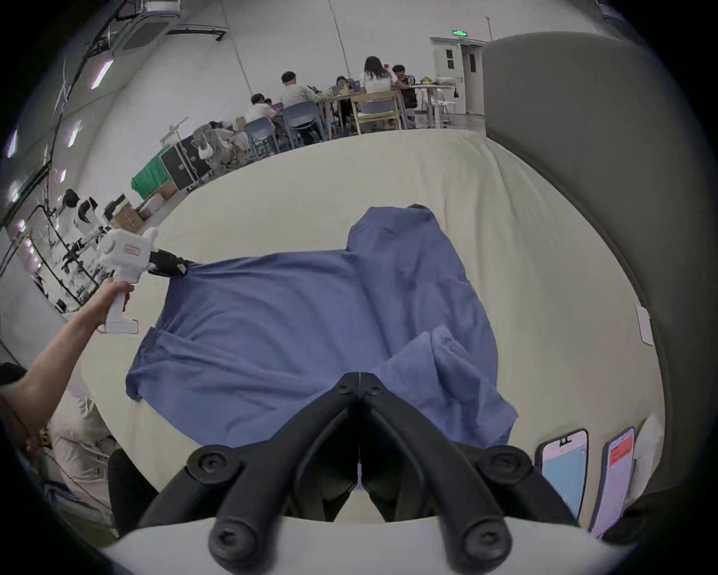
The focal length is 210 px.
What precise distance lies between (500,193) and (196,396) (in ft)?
2.356

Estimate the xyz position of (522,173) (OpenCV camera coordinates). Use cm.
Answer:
(49.6, -34.5, 45.8)

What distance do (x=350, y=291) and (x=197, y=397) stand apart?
0.945ft

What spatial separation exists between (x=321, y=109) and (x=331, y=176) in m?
2.654

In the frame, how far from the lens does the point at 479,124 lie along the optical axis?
312.1 cm

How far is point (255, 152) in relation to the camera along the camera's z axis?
2913 millimetres

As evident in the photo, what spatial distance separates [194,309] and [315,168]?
2.035 feet

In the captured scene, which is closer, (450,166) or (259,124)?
(450,166)

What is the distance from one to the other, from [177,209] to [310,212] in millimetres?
1275

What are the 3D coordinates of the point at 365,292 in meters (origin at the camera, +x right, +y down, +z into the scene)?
(0.009, 0.006, 0.291)

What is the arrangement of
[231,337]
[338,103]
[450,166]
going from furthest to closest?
[338,103] > [450,166] > [231,337]

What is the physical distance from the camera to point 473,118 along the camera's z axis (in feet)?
11.887

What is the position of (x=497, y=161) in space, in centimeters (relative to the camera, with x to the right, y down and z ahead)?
(45.0, -41.2, 51.9)

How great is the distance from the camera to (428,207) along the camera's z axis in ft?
1.327

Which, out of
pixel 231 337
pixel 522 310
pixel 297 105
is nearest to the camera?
pixel 522 310

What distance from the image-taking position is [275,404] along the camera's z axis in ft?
0.718

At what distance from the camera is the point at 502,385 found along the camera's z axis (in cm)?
19.0

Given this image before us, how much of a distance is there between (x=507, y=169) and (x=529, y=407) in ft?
2.102

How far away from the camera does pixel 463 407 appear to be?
177 mm

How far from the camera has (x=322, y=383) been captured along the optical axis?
0.205m

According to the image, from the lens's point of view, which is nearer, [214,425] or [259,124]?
[214,425]

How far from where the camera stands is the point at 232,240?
48.6 centimetres

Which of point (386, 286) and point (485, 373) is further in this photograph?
point (386, 286)
